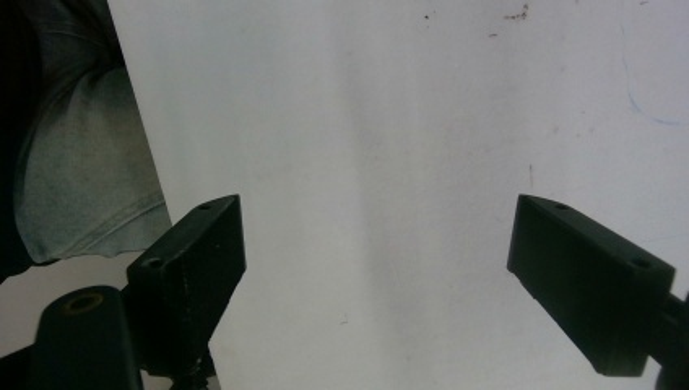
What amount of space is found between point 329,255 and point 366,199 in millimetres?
46

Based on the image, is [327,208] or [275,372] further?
[275,372]

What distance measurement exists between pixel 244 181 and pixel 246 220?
26 mm

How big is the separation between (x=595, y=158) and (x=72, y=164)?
41.6 cm

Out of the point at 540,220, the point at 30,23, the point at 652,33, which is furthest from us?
the point at 30,23

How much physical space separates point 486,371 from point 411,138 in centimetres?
17.3

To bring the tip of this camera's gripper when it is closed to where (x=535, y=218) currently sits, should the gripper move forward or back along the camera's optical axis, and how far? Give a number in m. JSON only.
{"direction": "back", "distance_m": 0.022}

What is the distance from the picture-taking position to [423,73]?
0.21 m

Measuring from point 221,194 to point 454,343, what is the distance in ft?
0.62

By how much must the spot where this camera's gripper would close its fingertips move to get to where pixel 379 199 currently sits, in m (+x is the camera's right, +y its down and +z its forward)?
(0.014, -0.004, 0.116)

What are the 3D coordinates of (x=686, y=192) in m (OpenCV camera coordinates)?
(0.218, -0.001, 0.224)

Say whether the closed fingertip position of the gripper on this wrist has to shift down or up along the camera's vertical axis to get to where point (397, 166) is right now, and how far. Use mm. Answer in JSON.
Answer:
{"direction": "up", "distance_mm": 24}

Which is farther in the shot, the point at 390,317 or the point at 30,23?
the point at 30,23

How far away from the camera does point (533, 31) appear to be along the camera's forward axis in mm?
209

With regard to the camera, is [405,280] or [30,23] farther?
[30,23]

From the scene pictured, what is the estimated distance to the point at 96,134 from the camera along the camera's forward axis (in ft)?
1.04

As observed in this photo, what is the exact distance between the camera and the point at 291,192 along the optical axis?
0.752 feet

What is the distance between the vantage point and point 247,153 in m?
0.23

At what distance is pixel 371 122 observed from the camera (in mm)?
220

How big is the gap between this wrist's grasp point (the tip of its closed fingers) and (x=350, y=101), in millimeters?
124

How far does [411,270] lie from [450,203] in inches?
2.03

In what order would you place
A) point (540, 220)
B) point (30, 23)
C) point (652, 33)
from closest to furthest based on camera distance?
1. point (540, 220)
2. point (652, 33)
3. point (30, 23)

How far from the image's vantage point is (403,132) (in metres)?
0.22

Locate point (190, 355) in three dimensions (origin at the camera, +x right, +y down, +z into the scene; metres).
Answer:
(-0.031, 0.032, 0.071)

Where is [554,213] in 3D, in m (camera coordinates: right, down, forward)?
(0.051, 0.005, 0.085)

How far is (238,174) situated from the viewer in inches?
8.96

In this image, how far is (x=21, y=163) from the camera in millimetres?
309
